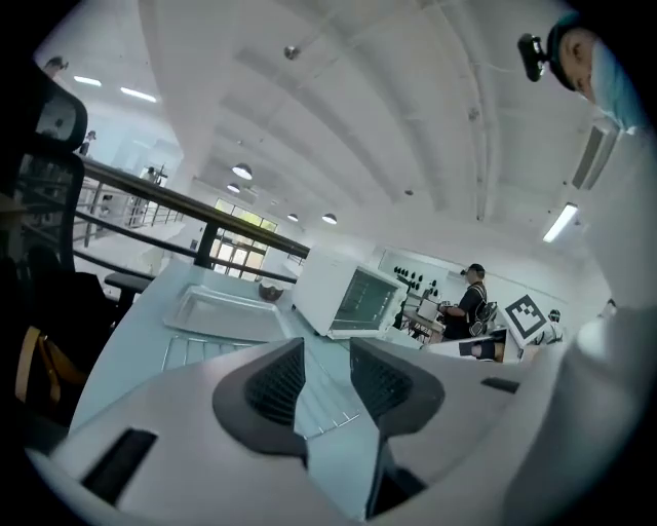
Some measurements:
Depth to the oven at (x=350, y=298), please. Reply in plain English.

Close to 32.6in.

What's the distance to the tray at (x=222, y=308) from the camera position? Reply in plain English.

I'd say 14.8in.

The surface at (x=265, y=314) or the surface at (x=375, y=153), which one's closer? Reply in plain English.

The surface at (x=265, y=314) is in front.

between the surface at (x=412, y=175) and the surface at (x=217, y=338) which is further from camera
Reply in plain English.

That's the surface at (x=412, y=175).

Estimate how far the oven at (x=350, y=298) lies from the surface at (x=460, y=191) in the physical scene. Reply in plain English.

It comes to 153.8in.

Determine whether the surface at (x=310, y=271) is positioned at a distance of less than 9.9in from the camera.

no

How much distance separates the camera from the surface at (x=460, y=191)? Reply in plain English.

It's 106.1in away.

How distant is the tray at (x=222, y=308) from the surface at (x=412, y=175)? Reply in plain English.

Just about 167.4in.

